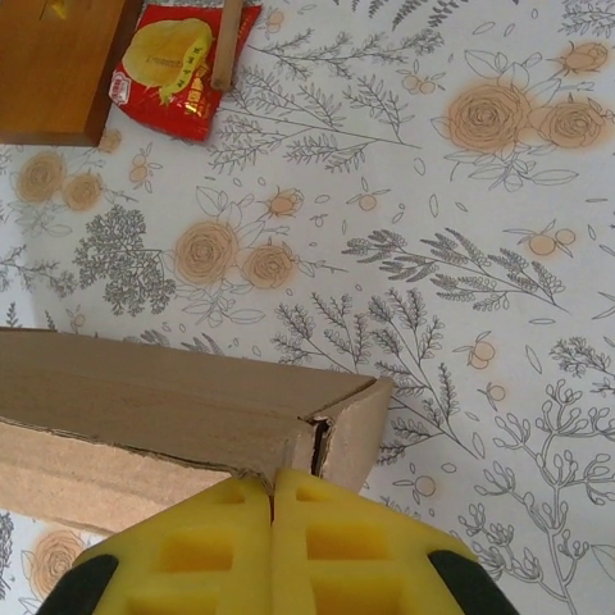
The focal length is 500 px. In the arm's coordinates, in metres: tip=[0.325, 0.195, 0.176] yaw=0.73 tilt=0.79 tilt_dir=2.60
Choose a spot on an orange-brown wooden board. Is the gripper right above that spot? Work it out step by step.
Orange-brown wooden board: at (44, 64)
Where the gripper would land: (367, 476)
Offset right in the picture ≈ -0.202 m
Offset up in the picture ≈ 0.283 m
Picture right, in the arm's axes = (cos(yaw), sin(yaw)) = (cos(0.73), sin(0.73)) = (0.745, 0.667)
Picture up, in the arm's axes = (-sin(yaw), cos(yaw)) = (-0.667, 0.745)
Move = offset right × picture right + offset up × picture up = -0.202 × (0.745, 0.667) + 0.283 × (-0.667, 0.745) = (-0.339, 0.076) m
New position = tip + move = (0.325, 0.195) + (-0.339, 0.076) = (-0.014, 0.271) m
Distance to move = √((-0.339)² + 0.076²) = 0.347 m
Lined up (within 0.02 m)? 0.347 ≥ 0.02, so no
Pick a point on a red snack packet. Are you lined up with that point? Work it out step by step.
Red snack packet: at (178, 58)
Where the gripper would land: (367, 476)
Offset right in the picture ≈ -0.094 m
Offset up in the picture ≈ 0.253 m
Picture right, in the arm's axes = (cos(yaw), sin(yaw)) = (cos(0.73), sin(0.73)) = (0.745, 0.667)
Picture up, in the arm's axes = (-sin(yaw), cos(yaw)) = (-0.667, 0.745)
Move = offset right × picture right + offset up × picture up = -0.094 × (0.745, 0.667) + 0.253 × (-0.667, 0.745) = (-0.239, 0.126) m
New position = tip + move = (0.325, 0.195) + (-0.239, 0.126) = (0.086, 0.321) m
Distance to move = √((-0.239)² + 0.126²) = 0.270 m
Lined up (within 0.02 m)? 0.270 ≥ 0.02, so no
